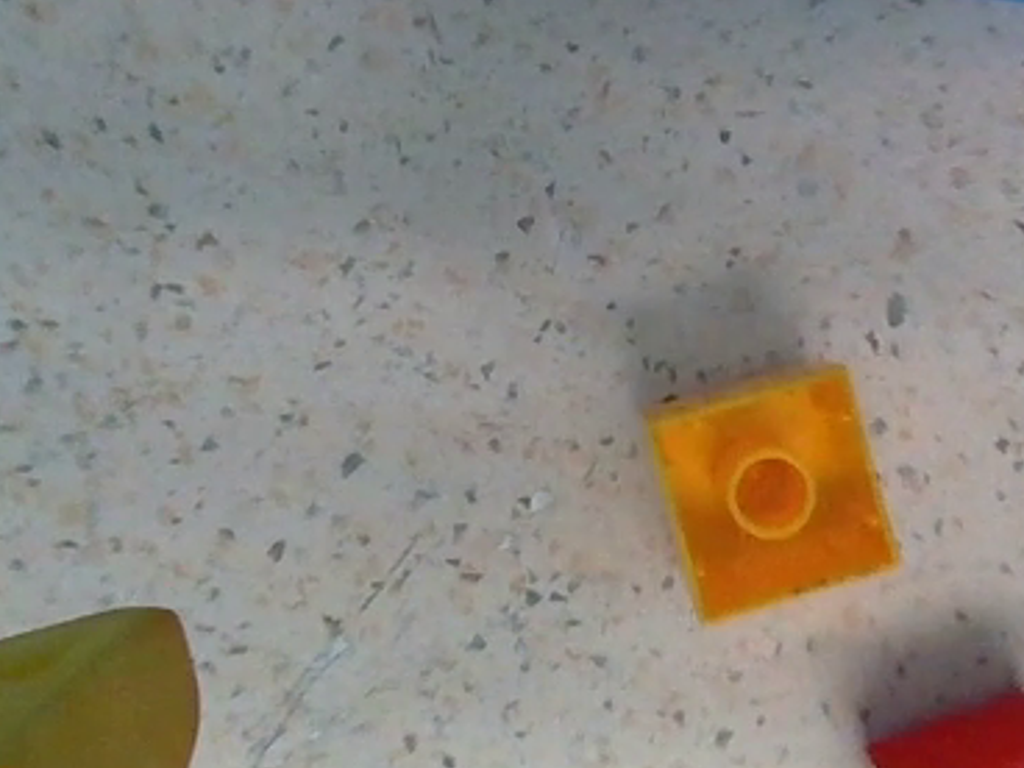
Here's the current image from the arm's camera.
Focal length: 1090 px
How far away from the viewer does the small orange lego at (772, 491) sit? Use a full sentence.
From where the picture was taken, the small orange lego at (772, 491) is about 16 centimeters away.

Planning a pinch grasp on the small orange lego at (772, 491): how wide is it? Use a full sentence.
The physical width of the small orange lego at (772, 491) comes out to 3 centimeters.

